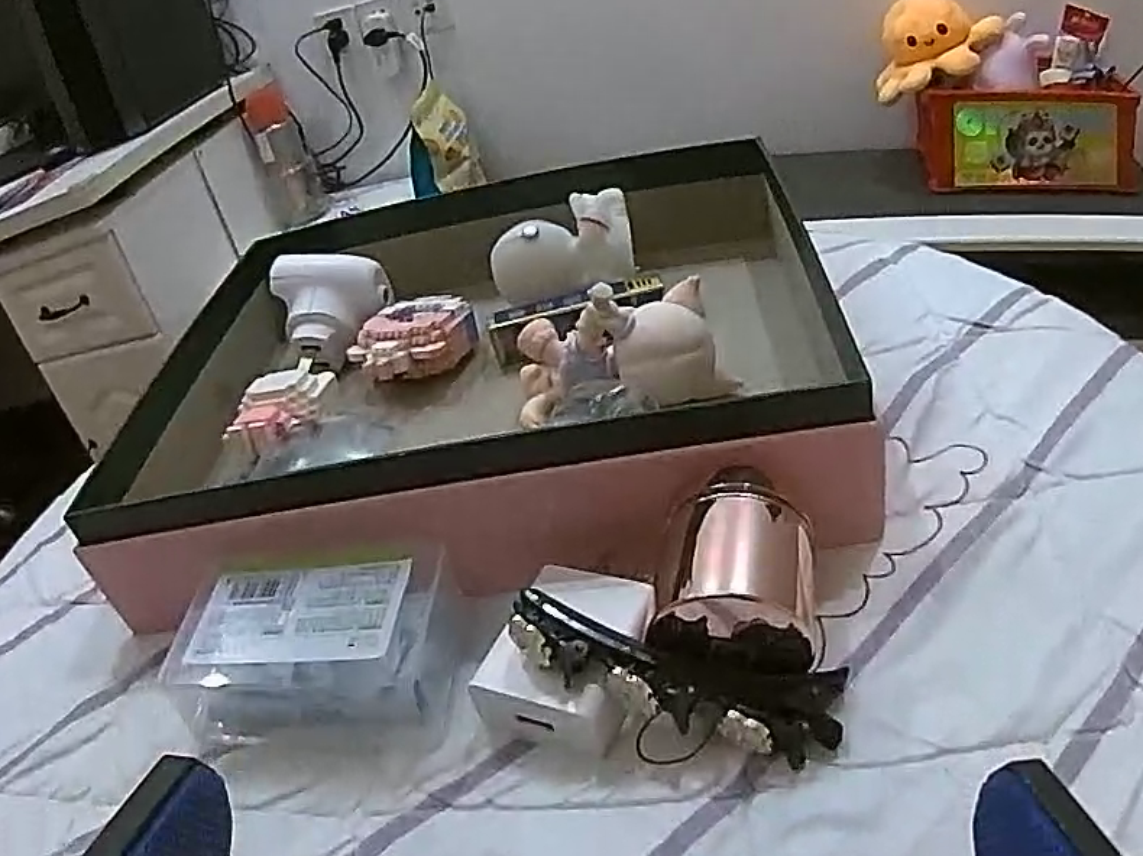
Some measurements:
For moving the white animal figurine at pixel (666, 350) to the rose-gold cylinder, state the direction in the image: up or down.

down

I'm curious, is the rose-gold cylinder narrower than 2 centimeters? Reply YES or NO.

NO

